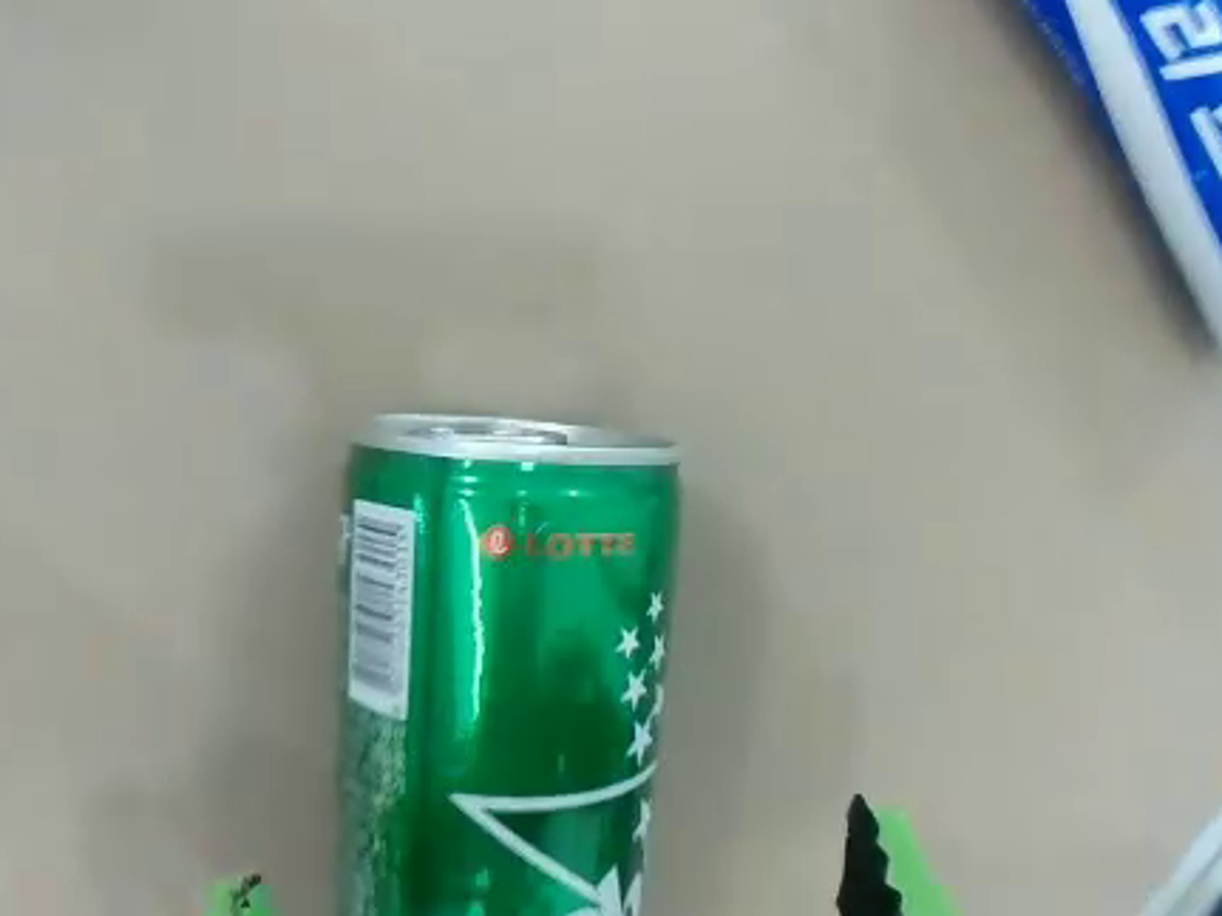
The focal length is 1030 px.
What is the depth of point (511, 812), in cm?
14.3
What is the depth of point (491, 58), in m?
0.17
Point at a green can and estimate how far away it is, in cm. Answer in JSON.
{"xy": [494, 798], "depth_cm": 14.2}
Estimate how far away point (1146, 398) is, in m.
0.20
